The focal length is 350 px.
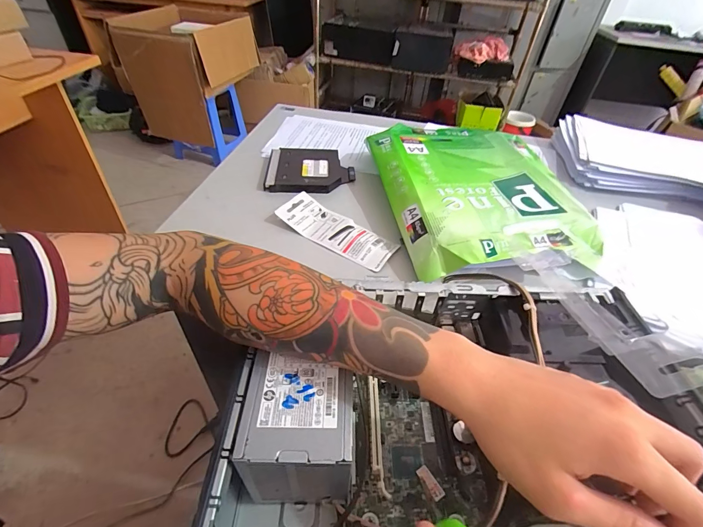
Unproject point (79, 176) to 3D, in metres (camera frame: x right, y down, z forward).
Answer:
(-1.141, -0.365, 1.450)

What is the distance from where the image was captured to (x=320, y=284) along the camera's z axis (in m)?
0.25

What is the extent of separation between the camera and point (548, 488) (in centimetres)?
17.8

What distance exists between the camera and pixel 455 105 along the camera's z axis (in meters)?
2.62

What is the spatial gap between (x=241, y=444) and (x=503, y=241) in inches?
14.29

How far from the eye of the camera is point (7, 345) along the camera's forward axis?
0.21m

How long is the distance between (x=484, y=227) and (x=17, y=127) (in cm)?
169.2

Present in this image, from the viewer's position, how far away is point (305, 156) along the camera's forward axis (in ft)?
2.18

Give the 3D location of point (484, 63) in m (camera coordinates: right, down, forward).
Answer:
(0.868, -1.300, 2.252)

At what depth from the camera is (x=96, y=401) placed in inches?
43.64

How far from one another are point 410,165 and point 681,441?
0.45 metres

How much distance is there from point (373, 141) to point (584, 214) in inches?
13.96

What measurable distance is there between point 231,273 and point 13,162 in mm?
1681

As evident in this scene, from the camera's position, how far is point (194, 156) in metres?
2.45

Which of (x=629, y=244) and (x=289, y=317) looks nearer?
(x=289, y=317)

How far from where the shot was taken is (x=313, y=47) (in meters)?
2.41

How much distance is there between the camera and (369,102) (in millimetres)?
2581

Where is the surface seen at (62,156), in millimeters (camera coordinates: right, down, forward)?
(-1159, -430, 1389)

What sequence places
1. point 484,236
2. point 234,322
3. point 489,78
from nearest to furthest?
point 234,322 < point 484,236 < point 489,78

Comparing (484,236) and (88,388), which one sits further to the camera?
(88,388)

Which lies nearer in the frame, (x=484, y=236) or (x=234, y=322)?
(x=234, y=322)

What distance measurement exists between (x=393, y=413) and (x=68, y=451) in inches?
46.34

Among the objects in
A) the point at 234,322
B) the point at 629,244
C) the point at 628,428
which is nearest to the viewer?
the point at 628,428
